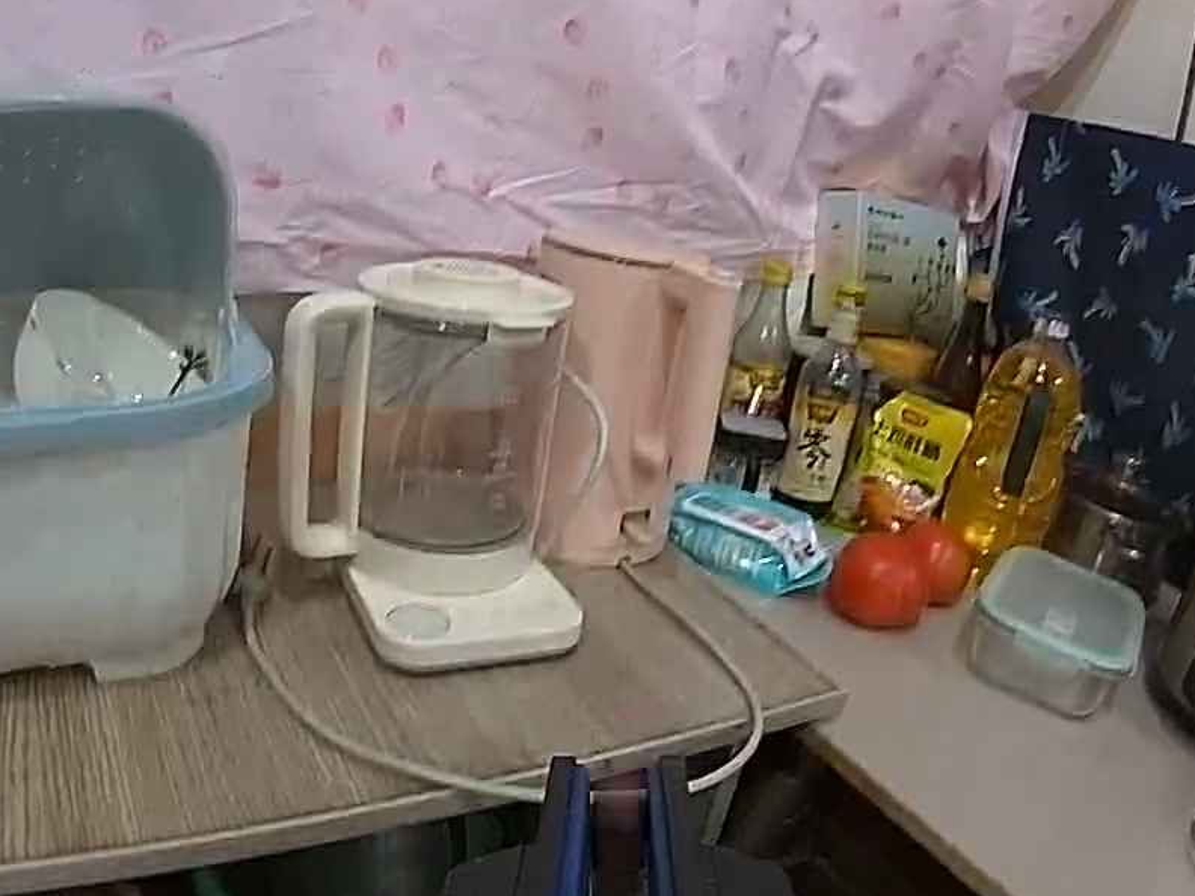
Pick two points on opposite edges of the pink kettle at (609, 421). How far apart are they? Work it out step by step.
Physical size: about 23.5 cm
Edges: (582, 565), (640, 262)
Size in the image = sqrt((640 - 582)^2 + (565 - 262)^2) = 309 px
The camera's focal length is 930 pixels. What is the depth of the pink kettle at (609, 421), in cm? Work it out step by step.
Distance from the camera = focal length * physical size / size in the image = 930 * 23.5 / 309 = 70.7 cm
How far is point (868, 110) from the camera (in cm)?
94.0
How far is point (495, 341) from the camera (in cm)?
52.6
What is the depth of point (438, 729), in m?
0.514
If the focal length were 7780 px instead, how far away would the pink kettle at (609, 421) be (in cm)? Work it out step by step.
Distance from the camera = focal length * physical size / size in the image = 7780 * 23.5 / 309 = 591.7 cm
